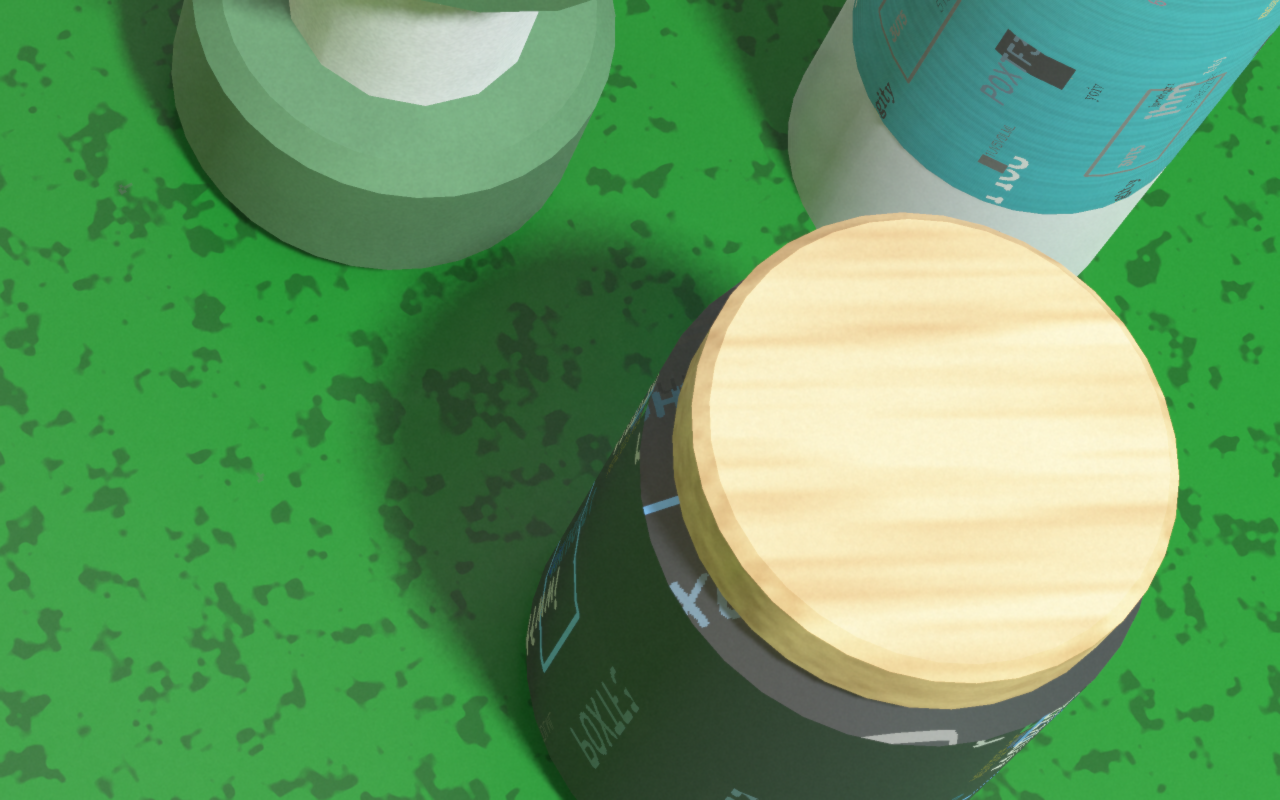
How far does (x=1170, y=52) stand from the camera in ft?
1.847

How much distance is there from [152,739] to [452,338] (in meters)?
0.087

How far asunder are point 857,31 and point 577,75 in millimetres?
47

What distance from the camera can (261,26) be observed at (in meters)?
0.598

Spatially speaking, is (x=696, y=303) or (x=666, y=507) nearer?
(x=666, y=507)

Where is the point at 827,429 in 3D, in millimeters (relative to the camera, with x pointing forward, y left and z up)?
(515, -26, -4)

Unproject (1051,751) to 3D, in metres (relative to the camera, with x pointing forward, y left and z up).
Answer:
(0.619, -0.068, -0.058)

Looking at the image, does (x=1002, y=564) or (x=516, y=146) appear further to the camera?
(x=516, y=146)

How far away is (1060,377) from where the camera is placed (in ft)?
1.727

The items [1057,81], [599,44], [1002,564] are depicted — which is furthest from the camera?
[599,44]

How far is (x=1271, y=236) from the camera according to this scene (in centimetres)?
66.9

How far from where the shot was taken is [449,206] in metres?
0.602

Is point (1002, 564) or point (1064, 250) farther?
point (1064, 250)

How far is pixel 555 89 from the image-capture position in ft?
1.988

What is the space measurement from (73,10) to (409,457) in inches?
3.78

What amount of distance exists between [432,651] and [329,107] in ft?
0.289

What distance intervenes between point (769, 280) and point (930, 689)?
6.1 cm

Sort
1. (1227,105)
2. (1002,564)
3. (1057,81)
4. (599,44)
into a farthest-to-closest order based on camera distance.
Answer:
(1227,105)
(599,44)
(1057,81)
(1002,564)

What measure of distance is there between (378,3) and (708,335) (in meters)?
0.091

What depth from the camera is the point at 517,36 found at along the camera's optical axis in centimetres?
59.3

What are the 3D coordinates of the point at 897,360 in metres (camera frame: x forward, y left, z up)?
(0.521, -0.036, 0.005)

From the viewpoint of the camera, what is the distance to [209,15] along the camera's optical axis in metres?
0.599

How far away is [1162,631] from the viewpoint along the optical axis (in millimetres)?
632
